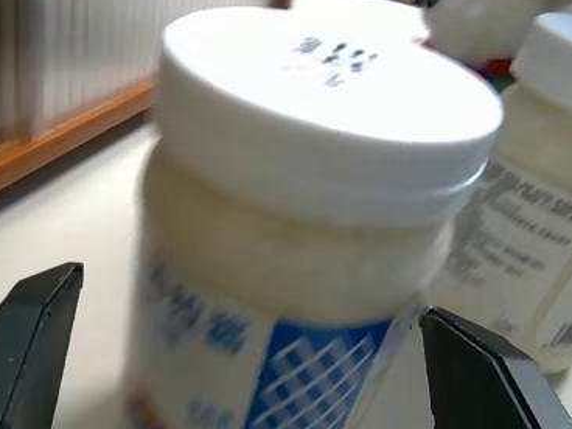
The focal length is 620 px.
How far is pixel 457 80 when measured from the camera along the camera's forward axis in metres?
0.115

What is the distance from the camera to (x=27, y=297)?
0.283 ft

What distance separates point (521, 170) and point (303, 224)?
98 mm

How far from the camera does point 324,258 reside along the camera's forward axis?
0.317ft

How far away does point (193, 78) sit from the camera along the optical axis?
93 millimetres

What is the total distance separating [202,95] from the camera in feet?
0.302

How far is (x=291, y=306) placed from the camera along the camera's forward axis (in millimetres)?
99

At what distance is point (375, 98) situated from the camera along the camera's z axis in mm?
100

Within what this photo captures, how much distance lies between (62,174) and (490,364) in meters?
0.195

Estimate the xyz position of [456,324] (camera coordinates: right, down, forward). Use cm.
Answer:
(2.9, 1.9, 10.7)

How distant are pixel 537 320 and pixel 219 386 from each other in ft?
0.368

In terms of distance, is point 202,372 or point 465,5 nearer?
point 202,372

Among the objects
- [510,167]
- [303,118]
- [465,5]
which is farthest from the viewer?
[465,5]

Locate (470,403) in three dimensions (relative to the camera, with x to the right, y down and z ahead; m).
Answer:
(0.028, 0.029, 0.095)

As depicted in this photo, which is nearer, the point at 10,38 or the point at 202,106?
the point at 202,106

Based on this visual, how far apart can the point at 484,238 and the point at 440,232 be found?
80 millimetres

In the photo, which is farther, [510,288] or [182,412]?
[510,288]

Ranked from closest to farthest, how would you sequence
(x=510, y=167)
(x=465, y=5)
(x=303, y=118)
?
(x=303, y=118) → (x=510, y=167) → (x=465, y=5)

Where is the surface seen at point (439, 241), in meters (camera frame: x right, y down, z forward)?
(0.026, 0.005, 0.110)

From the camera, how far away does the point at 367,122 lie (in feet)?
0.299

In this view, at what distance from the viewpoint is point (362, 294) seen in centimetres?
10.1

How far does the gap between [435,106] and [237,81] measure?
3.2 centimetres
